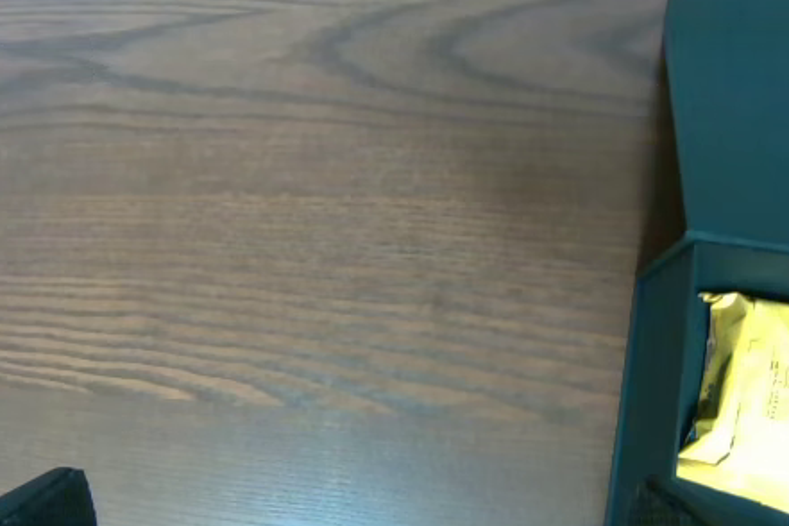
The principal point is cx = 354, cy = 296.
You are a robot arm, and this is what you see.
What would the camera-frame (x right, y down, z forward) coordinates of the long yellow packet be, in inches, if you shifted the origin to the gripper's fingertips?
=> [8.0, 1.9, 8.0]
